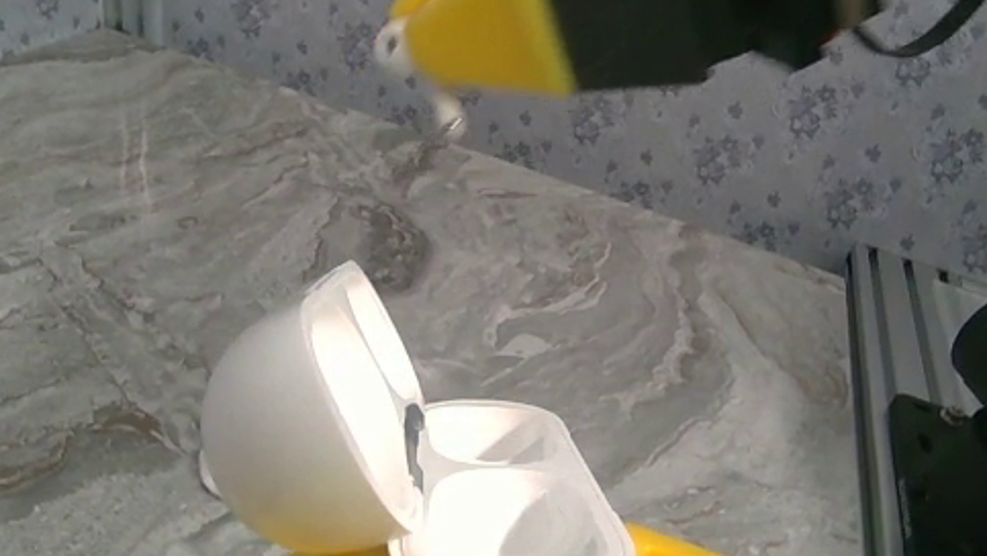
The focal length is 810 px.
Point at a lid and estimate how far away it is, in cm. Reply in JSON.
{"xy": [311, 415], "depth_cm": 6.0}
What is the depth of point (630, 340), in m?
0.512
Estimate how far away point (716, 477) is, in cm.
42.8
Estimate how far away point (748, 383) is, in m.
0.499
